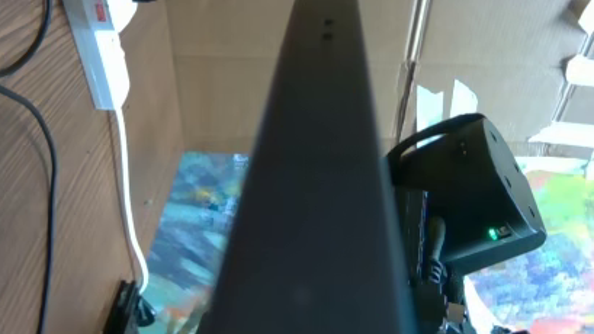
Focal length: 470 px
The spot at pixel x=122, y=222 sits 61.0 cm from the camera.
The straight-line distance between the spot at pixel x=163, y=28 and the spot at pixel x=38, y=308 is 53.2 cm.
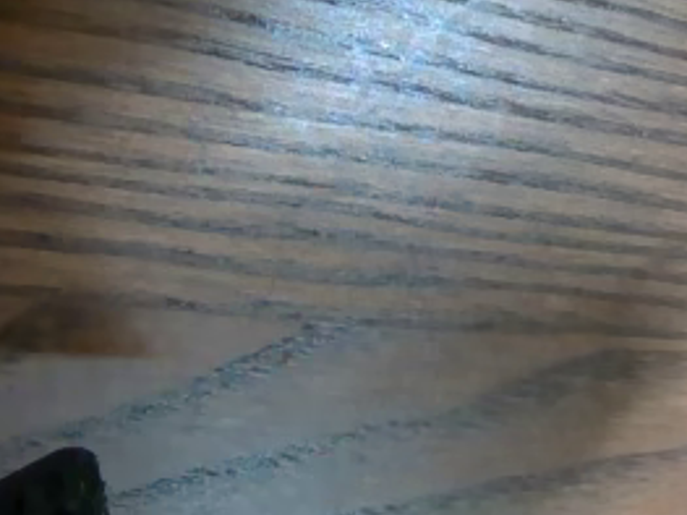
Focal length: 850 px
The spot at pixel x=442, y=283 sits 12.7 cm from the camera.
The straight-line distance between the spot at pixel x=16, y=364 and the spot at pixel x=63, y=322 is 0.8 cm.
